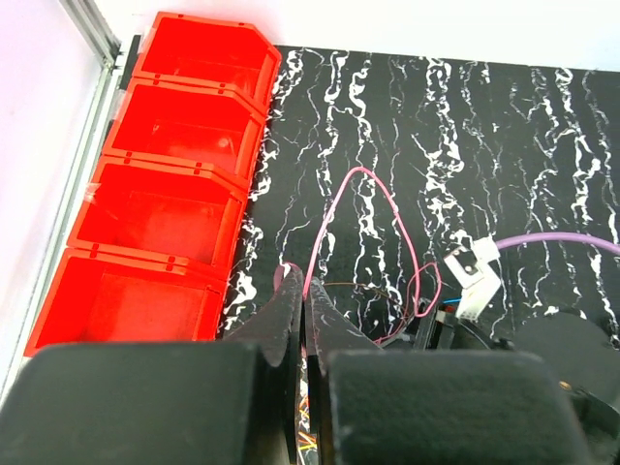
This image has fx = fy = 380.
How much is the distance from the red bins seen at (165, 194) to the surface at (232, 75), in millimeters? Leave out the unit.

227

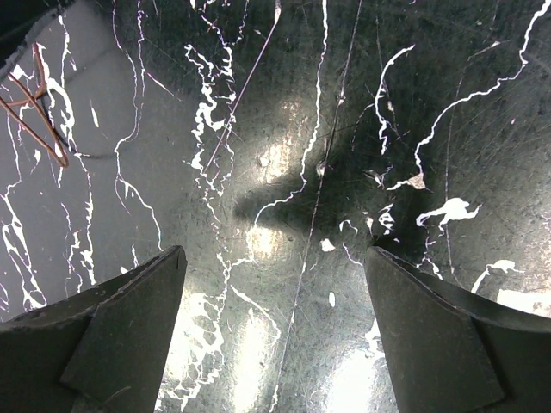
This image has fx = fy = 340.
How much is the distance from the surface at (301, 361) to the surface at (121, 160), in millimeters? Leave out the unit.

150

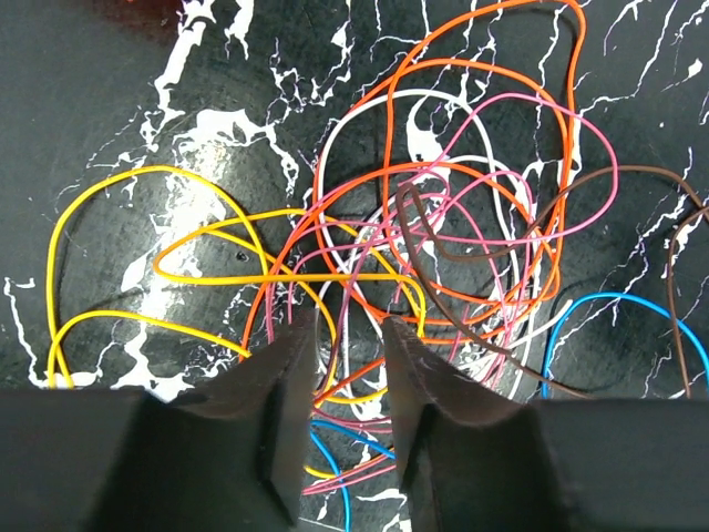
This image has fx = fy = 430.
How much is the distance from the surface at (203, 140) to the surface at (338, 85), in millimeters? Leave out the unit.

56

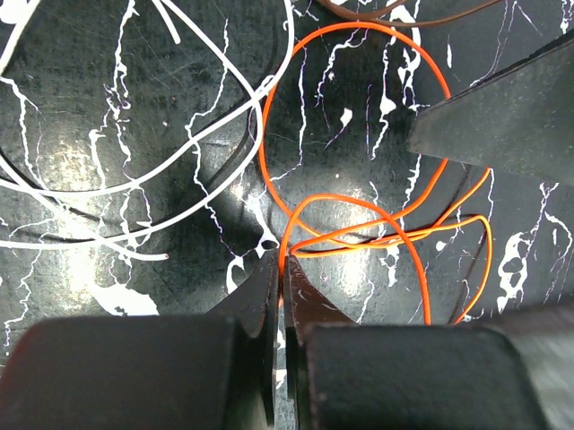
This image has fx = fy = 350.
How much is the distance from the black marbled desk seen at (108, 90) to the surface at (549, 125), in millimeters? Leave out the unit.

150

